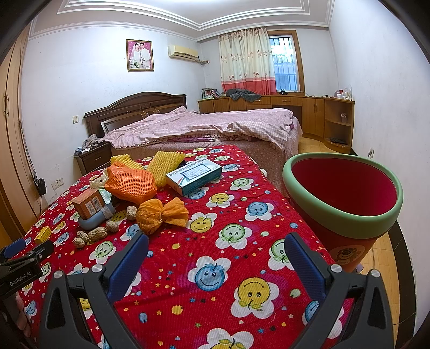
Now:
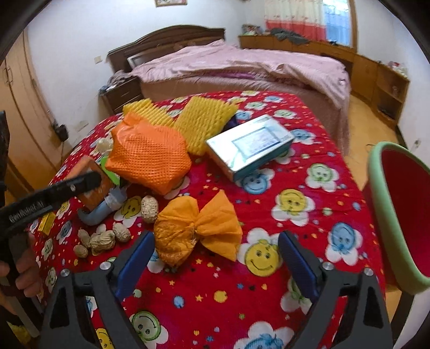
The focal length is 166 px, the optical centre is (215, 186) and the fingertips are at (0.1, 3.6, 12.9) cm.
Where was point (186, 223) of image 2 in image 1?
[156, 210]
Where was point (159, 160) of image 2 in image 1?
[138, 185]
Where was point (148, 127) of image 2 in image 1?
[130, 169]
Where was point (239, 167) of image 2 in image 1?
[185, 184]
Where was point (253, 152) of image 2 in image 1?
[194, 177]
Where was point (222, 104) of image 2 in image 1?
[176, 154]
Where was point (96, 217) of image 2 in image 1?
[93, 222]
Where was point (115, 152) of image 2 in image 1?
[110, 180]
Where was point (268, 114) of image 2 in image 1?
[210, 160]
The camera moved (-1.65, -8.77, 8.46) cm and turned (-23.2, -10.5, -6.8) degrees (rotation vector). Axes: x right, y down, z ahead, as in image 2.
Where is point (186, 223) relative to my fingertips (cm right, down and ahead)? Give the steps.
In image 1: (156, 210)
Lens distortion: small
With the camera's turn undone = (156, 210) rotated by (23.2, 10.5, 6.8) degrees = (189, 137)
Disparity in y = 137 - 223 = -86 px
Pixels from centre = 137 - 186 = -49 px
Depth = (focal length × move down - pixels from centre × move ahead) / disparity = (166 × (-8.77) - (-49) × 8.46) / (-86) = (-1455.82 - (-414.54)) / (-86) = -1041.28 / (-86) = 12.1 cm
Right of the camera = (x - centre x) × depth / focal length = (186 - 215) × 12.1 / 166 = -2.1 cm
Down from the camera = (y - centre y) × depth / focal length = (223 - 186) × 12.1 / 166 = 2.7 cm
Offset = (right, down, depth) - fingertips = (-2.1, 2.7, 12.1) - (0.1, 3.6, 12.9) = (-2.2, -0.9, -0.8) cm
Would the fingertips close on that exact spot? maybe
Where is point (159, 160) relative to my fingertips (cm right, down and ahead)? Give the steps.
In image 1: (138, 185)
Lens distortion: small
With the camera's turn undone = (138, 185) rotated by (23.2, 10.5, 6.8) degrees = (172, 108)
Disparity in y = 108 - 160 = -52 px
Pixels from centre = 108 - 186 = -78 px
Depth = (focal length × move down - pixels from centre × move ahead) / disparity = (166 × (-8.77) - (-78) × 8.46) / (-52) = (-1455.82 - (-659.88)) / (-52) = -795.94 / (-52) = 15.3 cm
Right of the camera ≈ -5.5 cm
Down from the camera ≈ -2.6 cm
Offset = (right, down, depth) - fingertips = (-5.5, -2.6, 15.3) - (0.1, 3.6, 12.9) = (-5.6, -6.2, 2.4) cm
Would the fingertips close on that exact spot? no
